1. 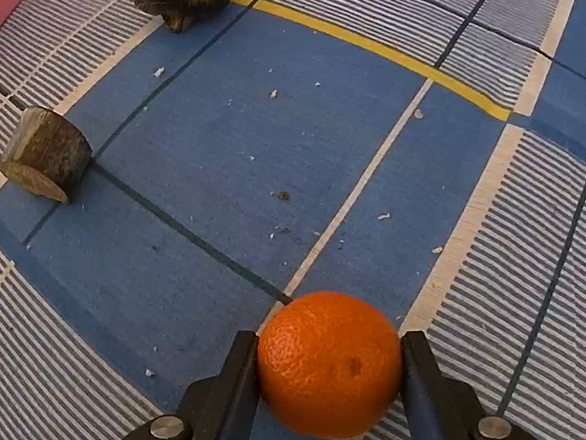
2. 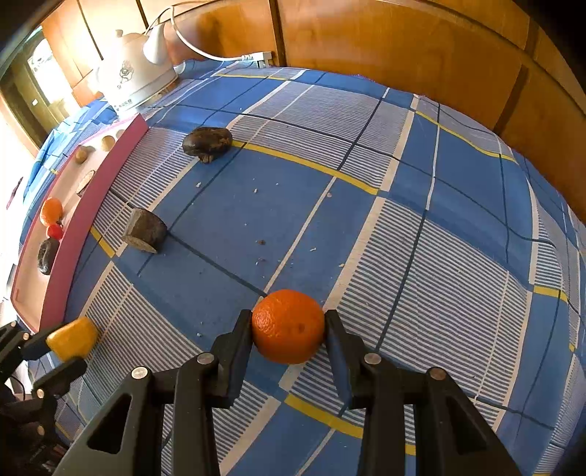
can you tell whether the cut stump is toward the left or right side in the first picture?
left

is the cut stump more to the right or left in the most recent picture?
left

